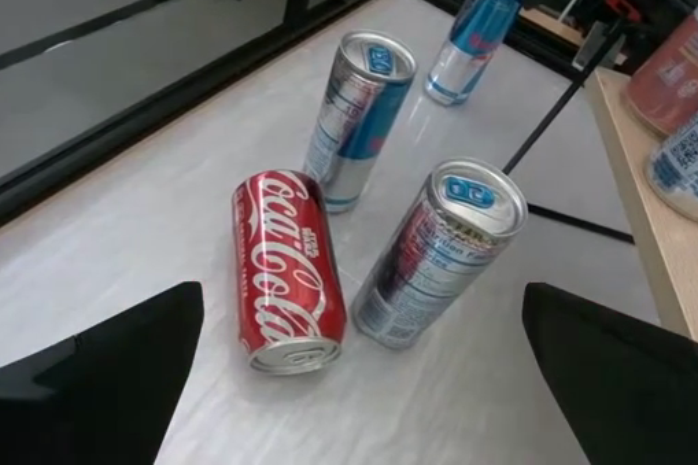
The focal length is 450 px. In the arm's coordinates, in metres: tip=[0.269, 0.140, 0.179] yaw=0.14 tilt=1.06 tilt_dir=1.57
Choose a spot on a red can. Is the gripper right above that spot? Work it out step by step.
Red can: at (292, 307)
Spot straight below the gripper: (260, 461)
Offset right in the picture ≈ 0.004 m
Offset up in the picture ≈ 0.061 m
Picture right, in the arm's axes = (cos(yaw), sin(yaw)) = (cos(0.14), sin(0.14)) = (0.990, 0.140)
Picture up, in the arm's axes = (-sin(yaw), cos(yaw)) = (-0.140, 0.990)
Move = offset right × picture right + offset up × picture up = 0.004 × (0.990, 0.140) + 0.061 × (-0.140, 0.990) = (-0.005, 0.061) m
New position = tip + move = (0.269, 0.140) + (-0.005, 0.061) = (0.264, 0.201) m
Length of the move = √((-0.005)² + 0.061²) = 0.061 m
Lined up (within 0.02 m)? 0.061 ≥ 0.02, so no
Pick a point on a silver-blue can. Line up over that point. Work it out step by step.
Silver-blue can: at (490, 7)
Spot straight below the gripper: (260, 461)
Offset right in the picture ≈ 0.168 m
Offset up in the picture ≈ 0.366 m
Picture right, in the arm's axes = (cos(yaw), sin(yaw)) = (cos(0.14), sin(0.14)) = (0.990, 0.140)
Picture up, in the arm's axes = (-sin(yaw), cos(yaw)) = (-0.140, 0.990)
Move = offset right × picture right + offset up × picture up = 0.168 × (0.990, 0.140) + 0.366 × (-0.140, 0.990) = (0.115, 0.386) m
New position = tip + move = (0.269, 0.140) + (0.115, 0.386) = (0.384, 0.526) m
Length of the move = √(0.115² + 0.386²) = 0.403 m
Lined up already (within 0.02 m)? 0.403 ≥ 0.02, so no
